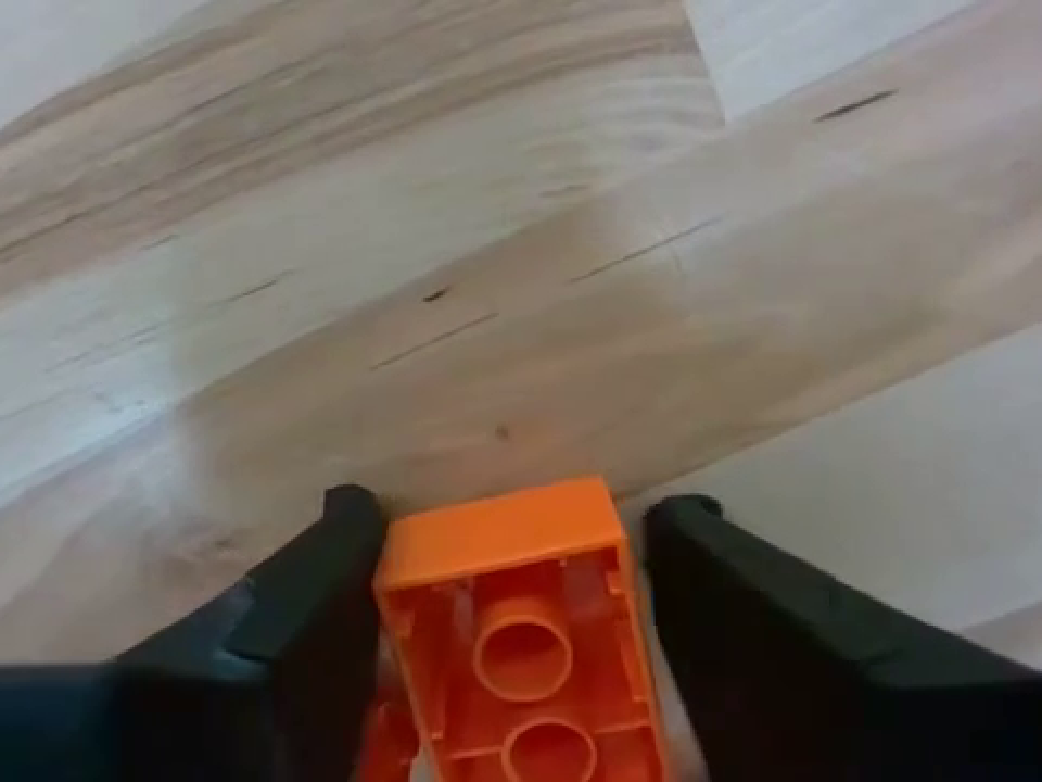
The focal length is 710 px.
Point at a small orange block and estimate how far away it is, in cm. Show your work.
Location: (506, 598)
Edges: (400, 669), (639, 626)
Size in pixels = sqrt((639 - 400)**2 + (669 - 626)**2) = 243 px
Real size ~ 3.1 cm
Distance from the camera = focal length * real size / size in pixels = 710 * 3.1 / 243 = 9.1 cm
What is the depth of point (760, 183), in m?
0.092
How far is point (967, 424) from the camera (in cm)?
10.0
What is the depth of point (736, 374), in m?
0.100
